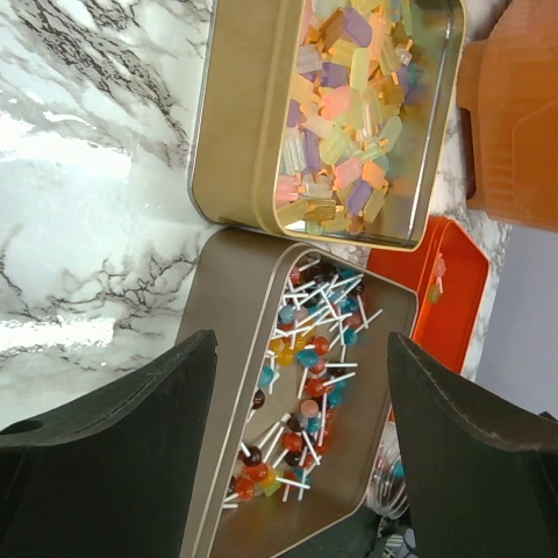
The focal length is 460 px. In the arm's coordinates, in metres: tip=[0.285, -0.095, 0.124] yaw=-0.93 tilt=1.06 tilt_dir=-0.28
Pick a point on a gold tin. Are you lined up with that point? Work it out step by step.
Gold tin: pixel (243, 264)
Going straight down, the gripper lands at: (112, 282)
Offset right in the image ≈ 0.053 m
Offset up in the image ≈ 0.002 m
Image right, in the arm's axes = (cos(yaw), sin(yaw)) = (cos(-0.93), sin(-0.93)) = (0.598, -0.802)
Image up, in the arm's axes = (-sin(yaw), cos(yaw)) = (0.802, 0.598)
Move = offset right · image right + offset up · image up = 0.053 · (0.598, -0.802) + 0.002 · (0.802, 0.598) = (0.033, -0.041) m
Goal = tip + move = (0.285, -0.095) + (0.033, -0.041) = (0.318, -0.136) m
Length of the move = √(0.033² + (-0.041)²) = 0.053 m
Lined up (within 0.02 m)? 0.053 ≥ 0.02, so no
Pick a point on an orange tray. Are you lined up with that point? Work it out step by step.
Orange tray: pixel (445, 324)
Going straight down, the gripper lands at: (112, 282)
Offset right in the image ≈ 0.387 m
Offset up in the image ≈ -0.153 m
Image right, in the arm's axes = (cos(yaw), sin(yaw)) = (cos(-0.93), sin(-0.93)) = (0.598, -0.802)
Image up, in the arm's axes = (-sin(yaw), cos(yaw)) = (0.802, 0.598)
Move = offset right · image right + offset up · image up = 0.387 · (0.598, -0.802) + (-0.153) · (0.802, 0.598) = (0.109, -0.402) m
Goal = tip + move = (0.285, -0.095) + (0.109, -0.402) = (0.394, -0.497) m
Length of the move = √(0.109² + (-0.402)²) = 0.417 m
Lined up (within 0.02 m)? 0.417 ≥ 0.02, so no
